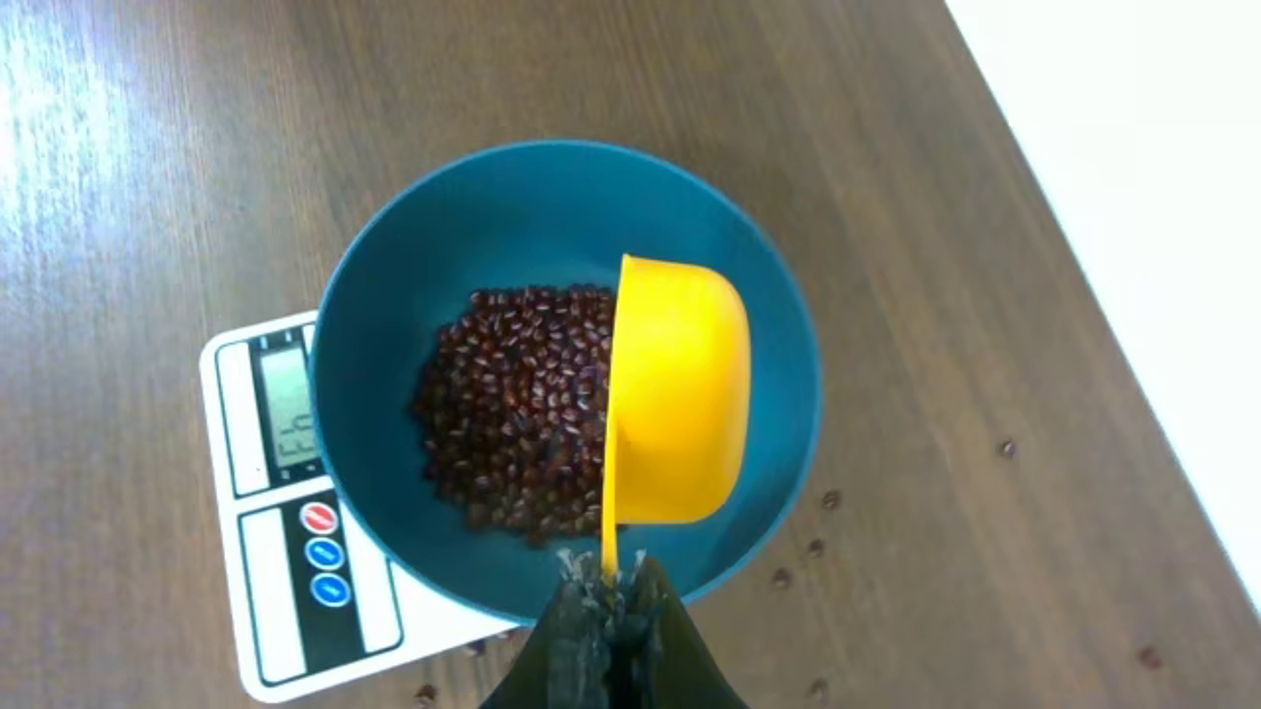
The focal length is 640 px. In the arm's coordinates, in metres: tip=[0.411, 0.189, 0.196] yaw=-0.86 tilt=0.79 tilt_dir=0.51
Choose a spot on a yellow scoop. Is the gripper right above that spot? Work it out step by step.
Yellow scoop: at (698, 377)
Where the gripper would land: (533, 583)
Gap right in the picture ≈ 0.018 m
Gap up in the picture ≈ 0.040 m
Picture right, in the arm's axes = (cos(yaw), sin(yaw)) = (cos(-0.86), sin(-0.86)) = (0.652, -0.758)
Picture up, in the arm's axes = (-sin(yaw), cos(yaw)) = (0.758, 0.652)
Move = gap right * picture right + gap up * picture up = 0.018 * (0.652, -0.758) + 0.040 * (0.758, 0.652) = (0.042, 0.012) m
New position = tip + move = (0.411, 0.189) + (0.042, 0.012) = (0.453, 0.201) m
Distance to move = sqrt(0.042^2 + 0.012^2) = 0.044 m
Lined up (within 0.02 m)? 0.044 >= 0.02, so no
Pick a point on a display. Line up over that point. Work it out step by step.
Display: at (282, 363)
Where the gripper would land: (533, 583)
Gap right in the picture ≈ -0.114 m
Gap up in the picture ≈ 0.089 m
Picture right, in the arm's axes = (cos(yaw), sin(yaw)) = (cos(-0.86), sin(-0.86)) = (0.652, -0.758)
Picture up, in the arm's axes = (-sin(yaw), cos(yaw)) = (0.758, 0.652)
Move = gap right * picture right + gap up * picture up = -0.114 * (0.652, -0.758) + 0.089 * (0.758, 0.652) = (-0.007, 0.144) m
New position = tip + move = (0.411, 0.189) + (-0.007, 0.144) = (0.404, 0.333) m
Distance to move = sqrt((-0.007)^2 + 0.144^2) = 0.144 m
Lined up before moving (within 0.02 m)? 0.144 >= 0.02, so no
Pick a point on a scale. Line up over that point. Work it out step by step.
Scale: at (339, 617)
Where the gripper would land: (533, 583)
Gap right in the picture ≈ -0.076 m
Gap up in the picture ≈ -0.014 m
Picture right, in the arm's axes = (cos(yaw), sin(yaw)) = (cos(-0.86), sin(-0.86)) = (0.652, -0.758)
Picture up, in the arm's axes = (-sin(yaw), cos(yaw)) = (0.758, 0.652)
Move = gap right * picture right + gap up * picture up = -0.076 * (0.652, -0.758) + (-0.014) * (0.758, 0.652) = (-0.060, 0.048) m
New position = tip + move = (0.411, 0.189) + (-0.060, 0.048) = (0.351, 0.237) m
Distance to move = sqrt((-0.060)^2 + 0.048^2) = 0.077 m
Lined up before moving (within 0.02 m)? 0.077 >= 0.02, so no
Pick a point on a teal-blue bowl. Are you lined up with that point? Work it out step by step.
Teal-blue bowl: at (532, 213)
Where the gripper would land: (533, 583)
Gap right in the picture ≈ -0.013 m
Gap up in the picture ≈ 0.141 m
Picture right, in the arm's axes = (cos(yaw), sin(yaw)) = (cos(-0.86), sin(-0.86)) = (0.652, -0.758)
Picture up, in the arm's axes = (-sin(yaw), cos(yaw)) = (0.758, 0.652)
Move = gap right * picture right + gap up * picture up = -0.013 * (0.652, -0.758) + 0.141 * (0.758, 0.652) = (0.098, 0.102) m
New position = tip + move = (0.411, 0.189) + (0.098, 0.102) = (0.509, 0.291) m
Distance to move = sqrt(0.098^2 + 0.102^2) = 0.141 m
Lined up (within 0.02 m)? 0.141 >= 0.02, so no
